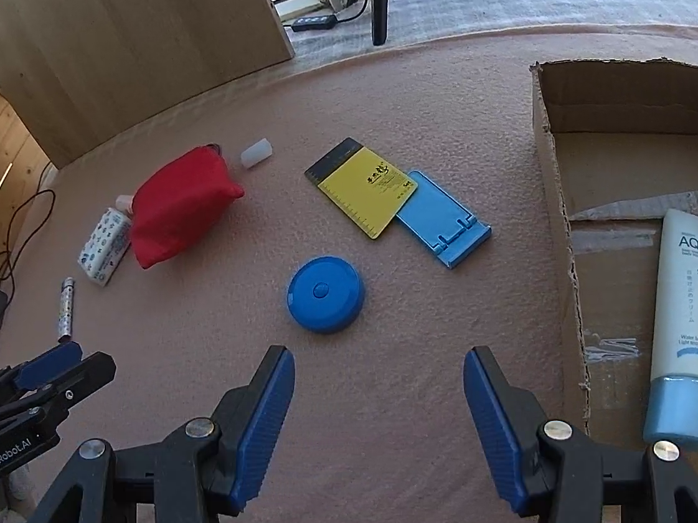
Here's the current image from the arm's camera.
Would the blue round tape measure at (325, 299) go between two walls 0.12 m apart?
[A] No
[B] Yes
[B]
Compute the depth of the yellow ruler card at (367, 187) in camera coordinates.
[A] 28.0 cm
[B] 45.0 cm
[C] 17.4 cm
[A]
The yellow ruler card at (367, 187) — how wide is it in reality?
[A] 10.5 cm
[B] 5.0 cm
[B]
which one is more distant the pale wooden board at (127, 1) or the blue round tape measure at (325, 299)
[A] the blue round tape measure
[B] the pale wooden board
[B]
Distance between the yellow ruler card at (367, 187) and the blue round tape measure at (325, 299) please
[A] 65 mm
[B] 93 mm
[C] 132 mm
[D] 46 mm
[B]
